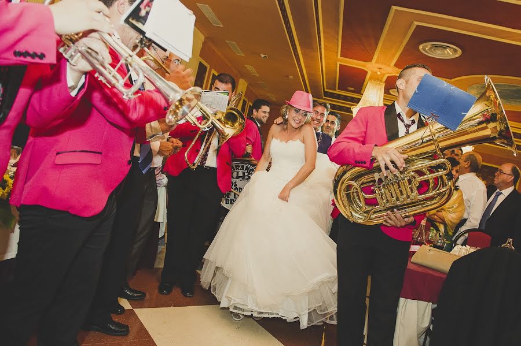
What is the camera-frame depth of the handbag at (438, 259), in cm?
247.1
